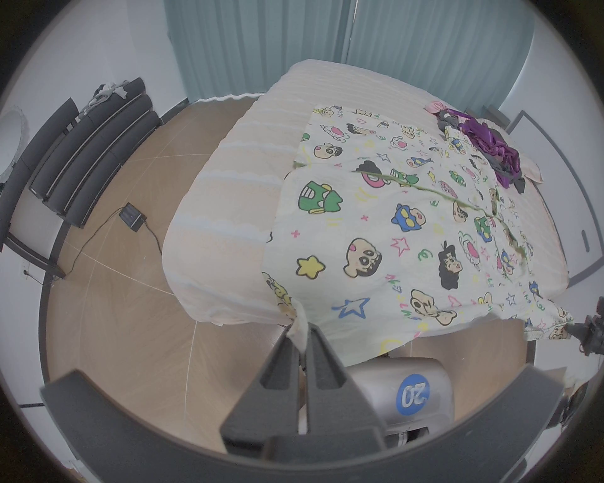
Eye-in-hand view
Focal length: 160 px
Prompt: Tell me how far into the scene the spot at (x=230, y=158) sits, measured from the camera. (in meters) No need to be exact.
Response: 0.22

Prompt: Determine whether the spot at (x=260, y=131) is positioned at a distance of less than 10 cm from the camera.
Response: No.

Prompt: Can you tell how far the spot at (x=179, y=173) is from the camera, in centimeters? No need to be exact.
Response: 78

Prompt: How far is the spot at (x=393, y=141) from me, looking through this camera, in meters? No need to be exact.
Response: 0.27

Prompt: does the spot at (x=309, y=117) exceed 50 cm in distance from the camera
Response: No.

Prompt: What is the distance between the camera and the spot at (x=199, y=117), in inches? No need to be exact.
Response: 44

